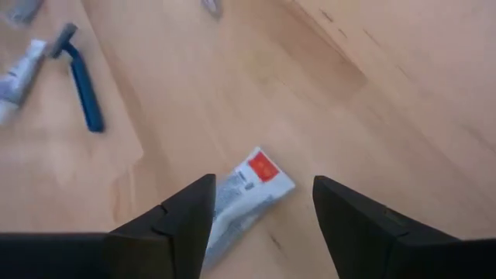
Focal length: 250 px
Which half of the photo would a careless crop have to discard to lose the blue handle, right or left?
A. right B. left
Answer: B
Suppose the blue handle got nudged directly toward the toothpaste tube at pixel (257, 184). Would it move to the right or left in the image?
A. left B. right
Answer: B
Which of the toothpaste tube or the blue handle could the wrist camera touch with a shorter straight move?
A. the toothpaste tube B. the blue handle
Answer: A
